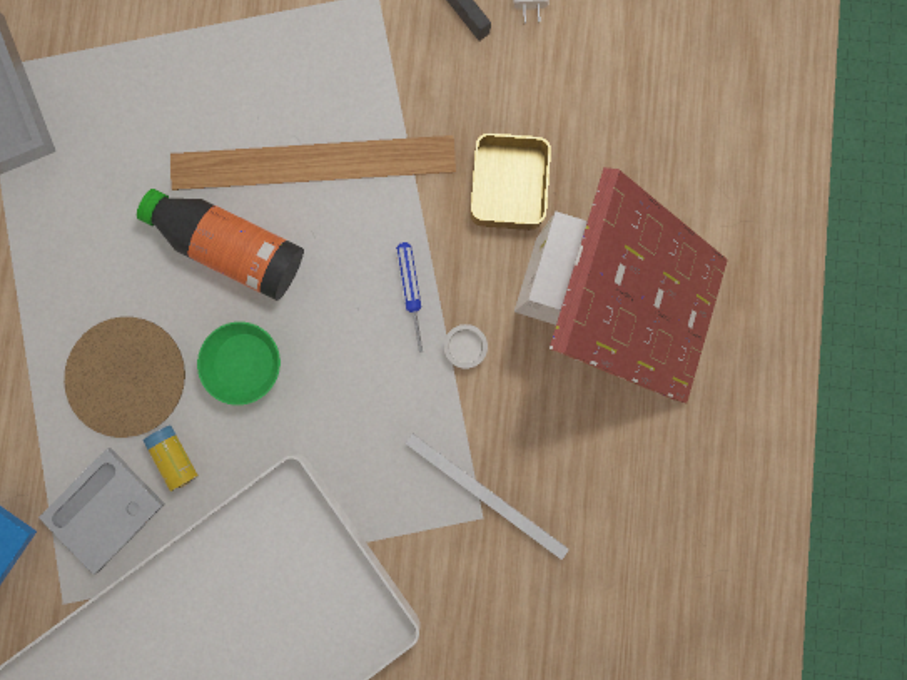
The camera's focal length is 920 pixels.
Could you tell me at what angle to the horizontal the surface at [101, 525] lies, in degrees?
0
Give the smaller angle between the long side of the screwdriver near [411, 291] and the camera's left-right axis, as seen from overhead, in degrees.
80
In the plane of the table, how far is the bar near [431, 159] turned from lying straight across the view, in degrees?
4
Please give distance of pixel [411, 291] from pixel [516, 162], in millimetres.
150
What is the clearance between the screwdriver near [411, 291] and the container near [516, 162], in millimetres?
58
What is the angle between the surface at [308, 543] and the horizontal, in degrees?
0
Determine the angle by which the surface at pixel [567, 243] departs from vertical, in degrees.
90
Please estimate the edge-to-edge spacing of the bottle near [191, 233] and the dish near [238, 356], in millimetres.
26
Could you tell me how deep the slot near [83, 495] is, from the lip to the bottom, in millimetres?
8
